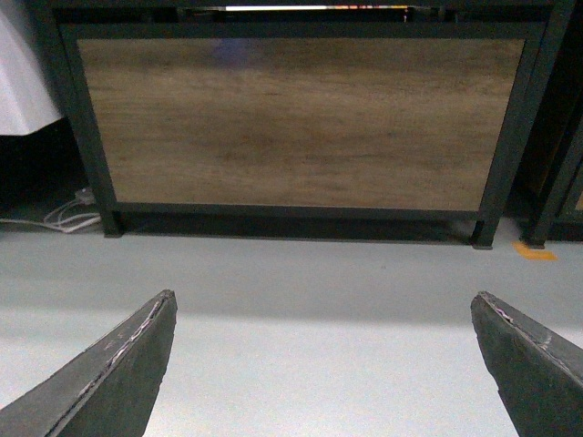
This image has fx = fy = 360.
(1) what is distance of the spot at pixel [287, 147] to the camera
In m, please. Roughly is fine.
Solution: 0.90m
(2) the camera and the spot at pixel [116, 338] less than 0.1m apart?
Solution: yes
